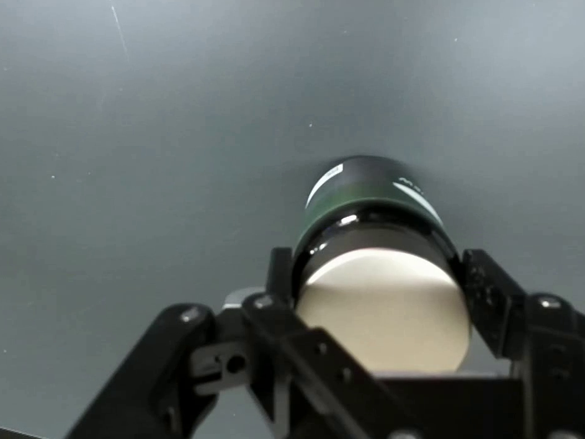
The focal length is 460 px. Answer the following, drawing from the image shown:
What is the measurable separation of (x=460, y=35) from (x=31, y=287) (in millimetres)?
291

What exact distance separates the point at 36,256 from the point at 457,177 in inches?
10.03

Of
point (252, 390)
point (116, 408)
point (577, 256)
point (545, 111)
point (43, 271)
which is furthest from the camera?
point (43, 271)

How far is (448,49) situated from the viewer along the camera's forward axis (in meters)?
0.219

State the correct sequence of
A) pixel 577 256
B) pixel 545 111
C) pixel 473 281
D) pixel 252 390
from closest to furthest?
pixel 252 390 → pixel 473 281 → pixel 545 111 → pixel 577 256

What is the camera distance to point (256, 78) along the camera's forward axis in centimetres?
23.4

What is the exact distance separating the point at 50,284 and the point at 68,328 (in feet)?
0.109

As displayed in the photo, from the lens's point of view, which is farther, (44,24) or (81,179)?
(81,179)

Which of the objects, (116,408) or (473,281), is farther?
(473,281)

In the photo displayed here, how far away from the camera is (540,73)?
218 mm

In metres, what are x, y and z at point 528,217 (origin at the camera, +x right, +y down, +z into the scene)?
(0.127, -0.001, 0.243)

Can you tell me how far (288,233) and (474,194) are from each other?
10.4cm

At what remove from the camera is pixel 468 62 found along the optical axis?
220mm

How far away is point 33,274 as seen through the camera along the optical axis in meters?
0.290

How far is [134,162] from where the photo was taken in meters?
0.257

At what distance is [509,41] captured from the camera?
0.215 meters

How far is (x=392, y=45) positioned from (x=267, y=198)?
102 millimetres

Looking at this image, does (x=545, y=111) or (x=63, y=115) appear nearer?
(x=545, y=111)

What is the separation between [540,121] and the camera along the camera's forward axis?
0.740ft

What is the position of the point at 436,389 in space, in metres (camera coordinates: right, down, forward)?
(0.029, 0.035, 0.092)

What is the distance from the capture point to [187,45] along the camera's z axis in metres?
0.233

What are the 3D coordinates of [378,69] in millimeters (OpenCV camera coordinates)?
(43, -74, 226)

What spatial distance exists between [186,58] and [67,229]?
0.127 meters
